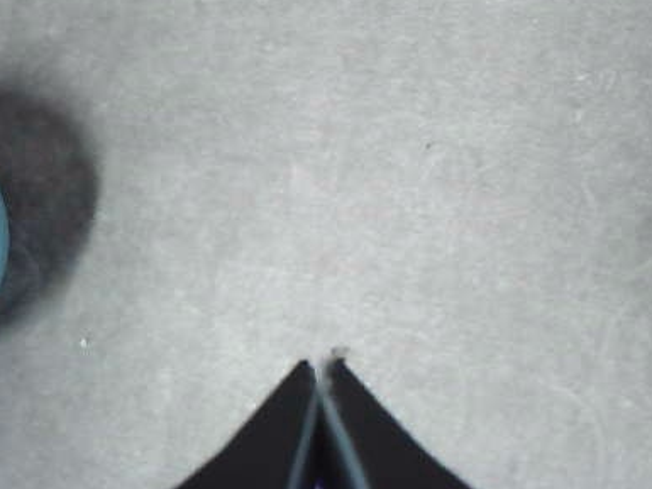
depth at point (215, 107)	32.8cm.
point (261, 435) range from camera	10.0cm.
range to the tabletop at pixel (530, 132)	29.1cm.
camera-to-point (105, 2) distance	35.0cm.
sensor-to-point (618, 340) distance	27.2cm.
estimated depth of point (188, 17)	33.8cm.
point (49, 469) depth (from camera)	32.6cm.
